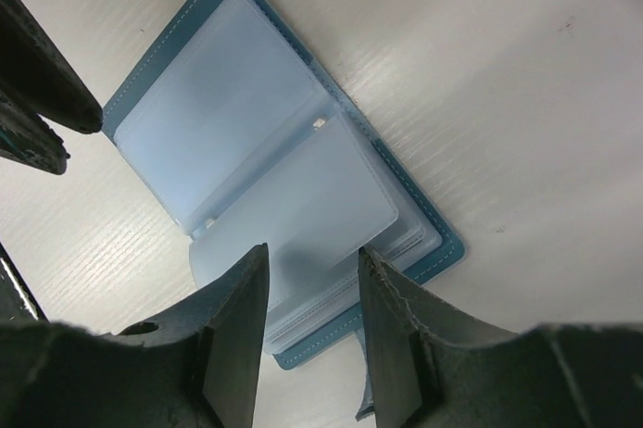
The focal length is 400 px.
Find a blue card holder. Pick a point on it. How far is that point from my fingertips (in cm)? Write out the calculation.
Where the fingertips would meet: at (312, 252), depth ≈ 15.0 cm
Blue card holder: at (262, 159), depth ≈ 17.3 cm
Forward = object depth − fingertip depth = 17.3 − 15.0 = 2.3 cm
Right of the fingertips ≈ -2.2 cm
Down from the fingertips ≈ -3.7 cm
Straight-line distance = √(forward² + right² + down²) = √(2.3² + (-2.2)² + (-3.7)²) = 4.9 cm
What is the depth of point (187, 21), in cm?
17.7
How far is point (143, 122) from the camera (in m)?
0.19
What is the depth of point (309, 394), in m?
0.19
